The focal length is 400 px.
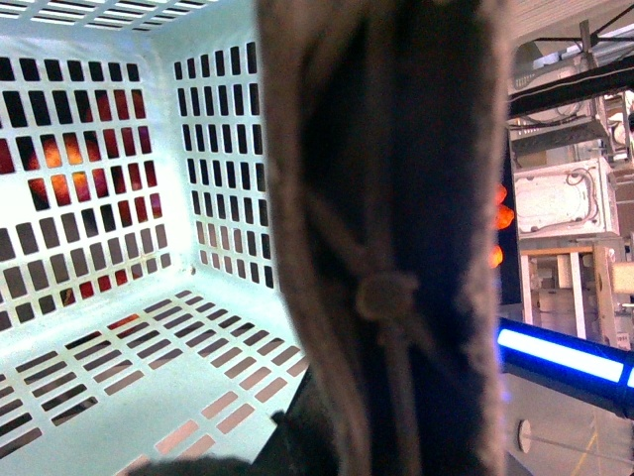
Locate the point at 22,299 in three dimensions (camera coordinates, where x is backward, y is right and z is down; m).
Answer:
(-0.277, -0.208, 0.040)

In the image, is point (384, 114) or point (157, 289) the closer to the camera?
point (384, 114)

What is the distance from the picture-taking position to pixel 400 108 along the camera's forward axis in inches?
2.84

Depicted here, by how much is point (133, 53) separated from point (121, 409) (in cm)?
24.5

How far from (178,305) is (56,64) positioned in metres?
0.191

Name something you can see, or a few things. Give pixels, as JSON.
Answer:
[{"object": "blue light bar", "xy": [565, 358]}]

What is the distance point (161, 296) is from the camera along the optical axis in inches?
13.37

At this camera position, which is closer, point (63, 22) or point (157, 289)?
point (63, 22)

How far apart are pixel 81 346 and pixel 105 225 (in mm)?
92

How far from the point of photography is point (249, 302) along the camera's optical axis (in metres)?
0.322

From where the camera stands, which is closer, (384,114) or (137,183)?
(384,114)

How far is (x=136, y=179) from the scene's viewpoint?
31.5 cm

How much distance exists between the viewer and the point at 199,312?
12.58 inches

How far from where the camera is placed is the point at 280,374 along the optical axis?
10.21 inches

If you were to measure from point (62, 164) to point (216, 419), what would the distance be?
0.665ft

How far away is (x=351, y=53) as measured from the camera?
0.236 ft

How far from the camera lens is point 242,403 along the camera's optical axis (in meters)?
0.240

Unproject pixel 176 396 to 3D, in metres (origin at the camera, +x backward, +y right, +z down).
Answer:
(-0.247, -0.088, 0.096)
